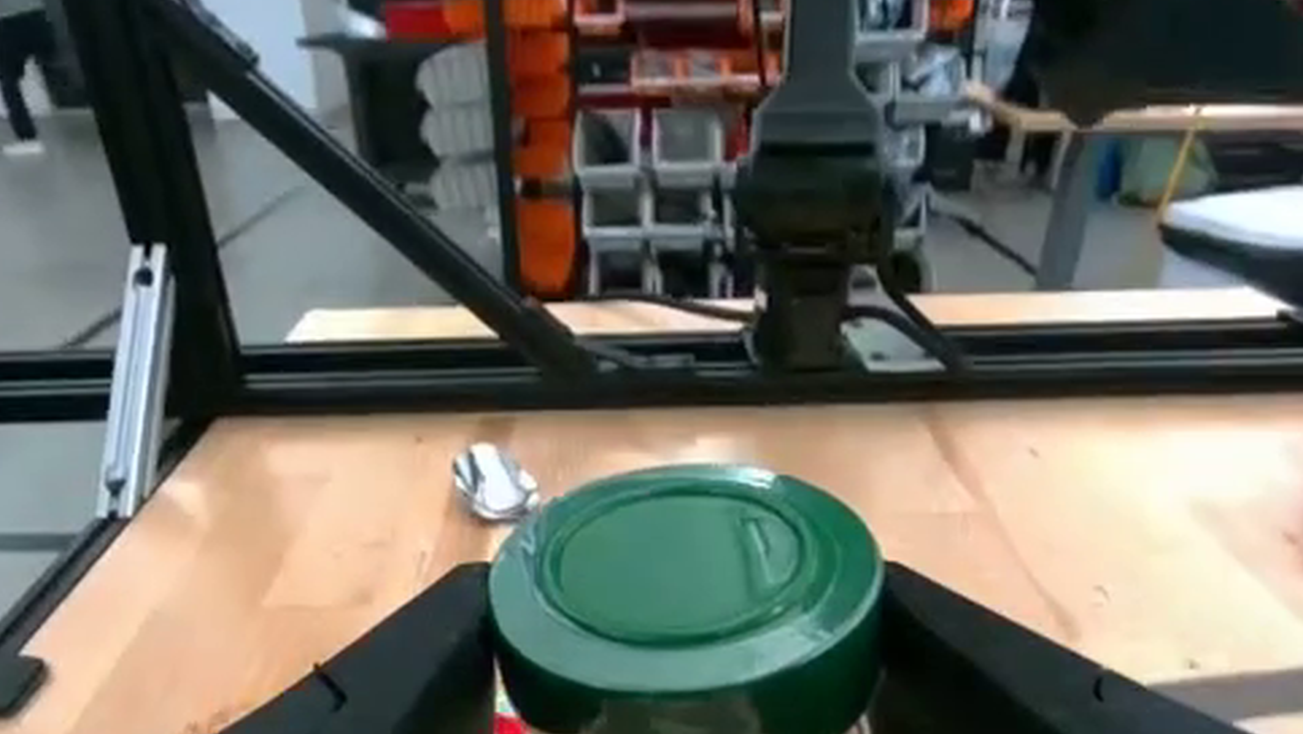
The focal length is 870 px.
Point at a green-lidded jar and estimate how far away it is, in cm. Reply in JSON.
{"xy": [683, 586], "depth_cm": 9.2}
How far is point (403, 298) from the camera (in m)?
2.971
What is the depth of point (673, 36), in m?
1.978
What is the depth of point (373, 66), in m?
3.514
